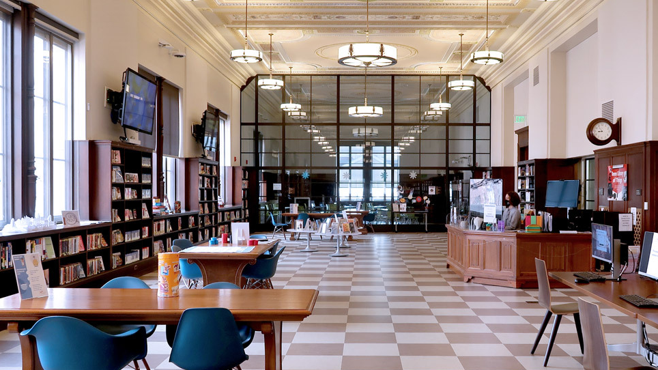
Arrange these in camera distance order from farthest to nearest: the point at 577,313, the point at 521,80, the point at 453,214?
1. the point at 521,80
2. the point at 453,214
3. the point at 577,313

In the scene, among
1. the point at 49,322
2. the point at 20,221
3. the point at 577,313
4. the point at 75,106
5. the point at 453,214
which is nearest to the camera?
the point at 49,322

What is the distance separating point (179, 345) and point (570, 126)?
443 inches

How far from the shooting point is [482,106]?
61.3ft

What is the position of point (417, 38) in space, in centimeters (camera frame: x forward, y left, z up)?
(1456, -238, 393)

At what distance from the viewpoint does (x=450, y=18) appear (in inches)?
502

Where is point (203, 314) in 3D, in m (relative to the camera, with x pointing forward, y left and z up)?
(3.36, 0.75, -0.77)

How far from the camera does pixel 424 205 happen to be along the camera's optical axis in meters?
18.9

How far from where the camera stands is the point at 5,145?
23.2 ft

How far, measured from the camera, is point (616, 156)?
908 centimetres

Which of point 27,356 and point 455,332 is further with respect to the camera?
point 455,332

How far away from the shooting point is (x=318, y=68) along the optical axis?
18528mm

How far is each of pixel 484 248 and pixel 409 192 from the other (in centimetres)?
983

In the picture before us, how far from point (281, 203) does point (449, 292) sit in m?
11.2

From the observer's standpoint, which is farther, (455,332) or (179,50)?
(179,50)

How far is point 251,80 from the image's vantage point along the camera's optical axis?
1891cm

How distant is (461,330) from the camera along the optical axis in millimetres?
6108

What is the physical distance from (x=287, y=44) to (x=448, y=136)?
21.8ft

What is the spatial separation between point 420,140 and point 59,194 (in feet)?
42.4

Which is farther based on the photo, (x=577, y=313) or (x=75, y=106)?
(x=75, y=106)

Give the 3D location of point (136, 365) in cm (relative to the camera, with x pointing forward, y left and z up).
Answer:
(409, 139, -130)

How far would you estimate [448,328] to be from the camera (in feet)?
20.3

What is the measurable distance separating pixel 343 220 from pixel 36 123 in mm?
8250
